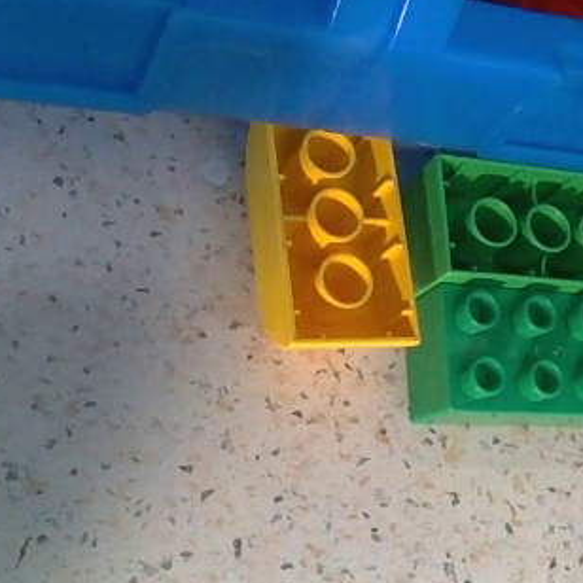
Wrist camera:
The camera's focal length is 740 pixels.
Relative to the small green brick seen at [512, 354], the translucent blue plastic bin seen at [364, 40] is on the left in the image.
To reach the small green brick seen at [512, 354], the yellow lego seen at [326, 222] would have to move horizontally in the image, toward the right.
The vertical direction in the picture that takes the small green brick seen at [512, 354] to the yellow lego seen at [326, 222] is up.
